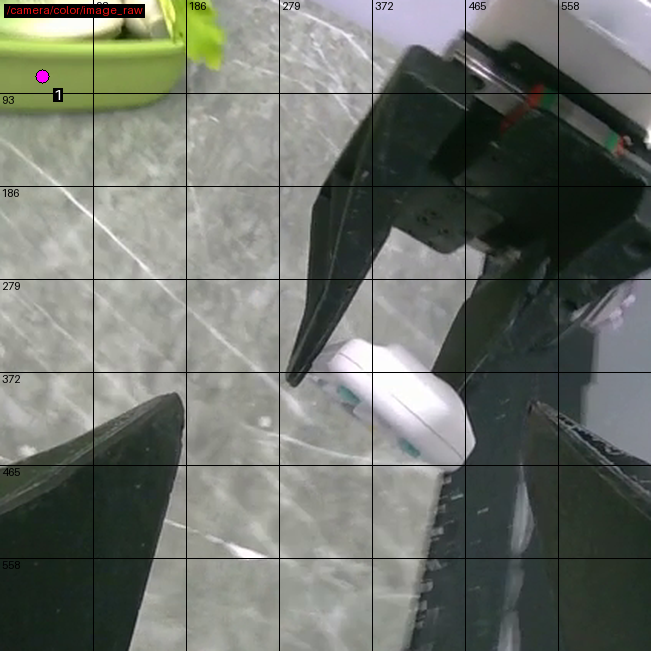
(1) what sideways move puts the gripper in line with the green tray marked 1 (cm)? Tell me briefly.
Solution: 23.5 cm to the left, roughly.
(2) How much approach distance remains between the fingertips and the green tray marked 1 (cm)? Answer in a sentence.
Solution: The green tray marked 1 is 32.9 cm ahead.
